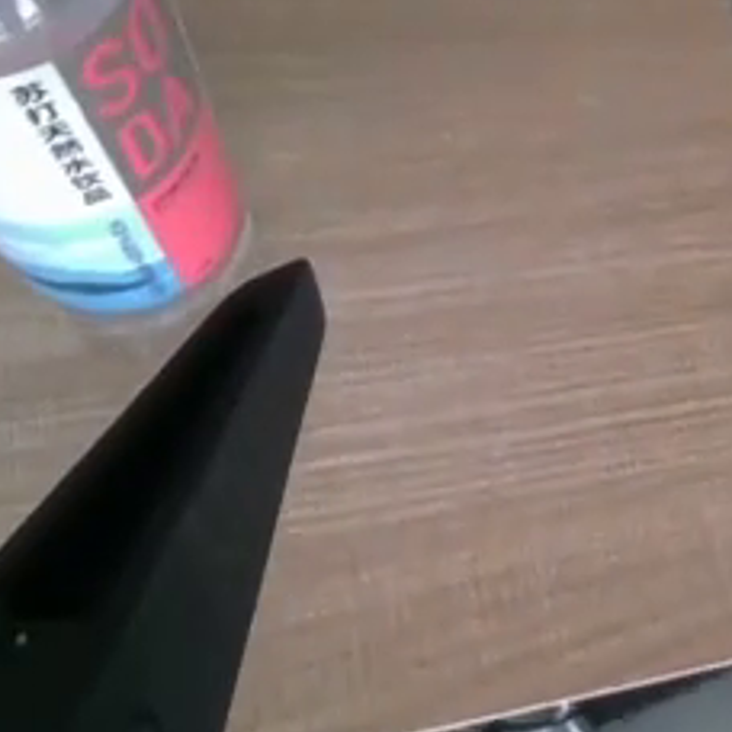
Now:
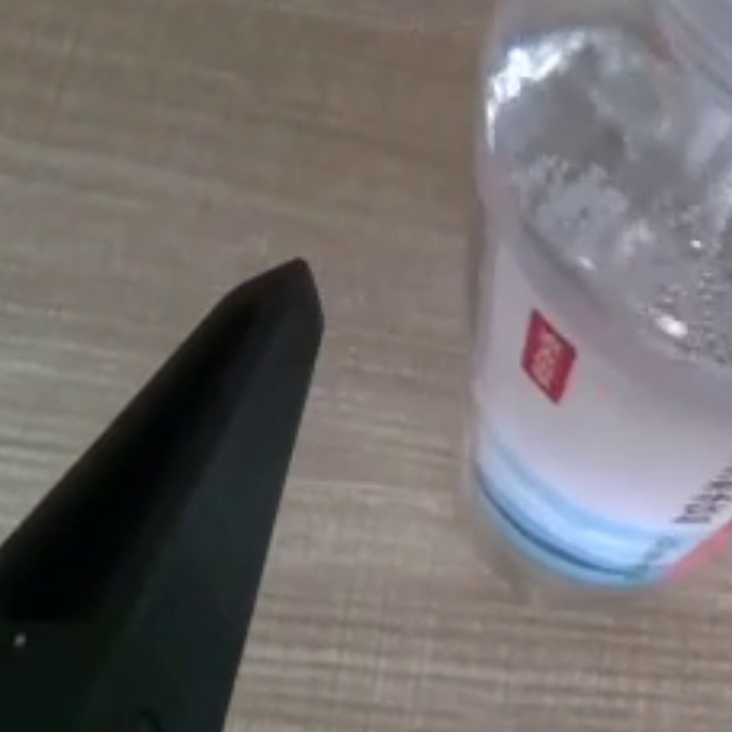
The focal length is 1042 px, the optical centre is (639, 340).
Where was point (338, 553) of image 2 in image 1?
out of view
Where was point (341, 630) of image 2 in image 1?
out of view
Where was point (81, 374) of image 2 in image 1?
out of view
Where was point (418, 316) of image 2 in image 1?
out of view
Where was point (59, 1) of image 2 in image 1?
out of view
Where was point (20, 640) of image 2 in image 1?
on the gripper
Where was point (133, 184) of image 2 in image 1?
out of view
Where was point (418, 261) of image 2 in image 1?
out of view
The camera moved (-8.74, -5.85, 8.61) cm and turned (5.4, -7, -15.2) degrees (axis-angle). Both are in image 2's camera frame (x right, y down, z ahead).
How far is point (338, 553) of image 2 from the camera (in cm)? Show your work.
Match in image 1: out of view, so can't triangulate
Depth ≈ 23.0 cm
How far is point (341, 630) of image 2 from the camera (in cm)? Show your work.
Match in image 1: out of view, so can't triangulate
Depth ≈ 22.4 cm
